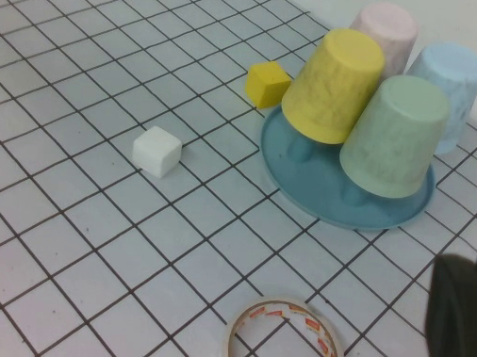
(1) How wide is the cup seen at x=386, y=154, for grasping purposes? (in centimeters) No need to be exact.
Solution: 6 centimeters.
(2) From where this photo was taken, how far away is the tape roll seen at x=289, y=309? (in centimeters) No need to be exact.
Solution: 45 centimeters.
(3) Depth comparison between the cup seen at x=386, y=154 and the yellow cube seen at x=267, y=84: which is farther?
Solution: The yellow cube.
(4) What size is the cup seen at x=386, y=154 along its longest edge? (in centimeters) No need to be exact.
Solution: 10 centimeters.
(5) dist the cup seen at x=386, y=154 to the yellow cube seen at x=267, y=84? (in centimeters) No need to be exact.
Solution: 18 centimeters.
